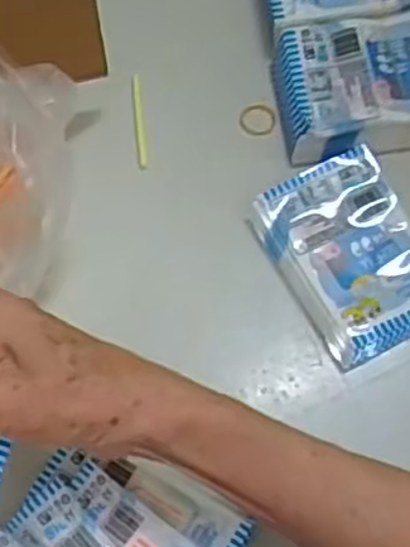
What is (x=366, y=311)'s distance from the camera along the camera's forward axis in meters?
0.436

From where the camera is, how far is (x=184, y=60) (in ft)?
1.685

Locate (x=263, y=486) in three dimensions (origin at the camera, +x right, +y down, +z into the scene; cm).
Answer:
(2.4, 8.8, 31.9)

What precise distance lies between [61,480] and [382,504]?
0.519 ft

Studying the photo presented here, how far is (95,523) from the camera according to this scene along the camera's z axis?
1.214 ft

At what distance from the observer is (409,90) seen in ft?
1.557

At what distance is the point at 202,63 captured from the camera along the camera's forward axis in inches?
20.23

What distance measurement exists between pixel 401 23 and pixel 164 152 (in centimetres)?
15.4

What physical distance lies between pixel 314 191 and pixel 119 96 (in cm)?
13.1

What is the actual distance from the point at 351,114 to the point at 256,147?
0.056m

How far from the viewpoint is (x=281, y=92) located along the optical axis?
1.602 feet

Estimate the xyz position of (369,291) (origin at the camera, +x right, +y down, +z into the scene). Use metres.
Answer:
(0.089, 0.011, 0.444)

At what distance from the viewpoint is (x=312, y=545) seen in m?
0.328

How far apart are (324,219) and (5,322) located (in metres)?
0.214

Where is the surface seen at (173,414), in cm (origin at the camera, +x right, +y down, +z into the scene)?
(-1.3, 5.7, 31.5)

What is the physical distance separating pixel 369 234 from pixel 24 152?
19.8 centimetres

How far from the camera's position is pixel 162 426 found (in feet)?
1.025

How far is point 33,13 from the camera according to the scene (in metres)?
0.399
